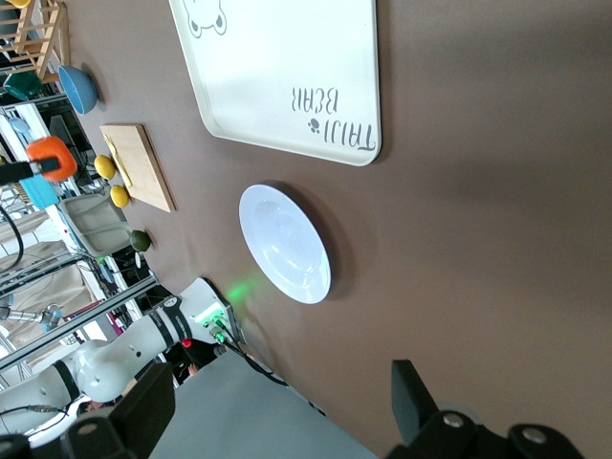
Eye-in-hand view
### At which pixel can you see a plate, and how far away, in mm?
(284, 243), 648 millimeters

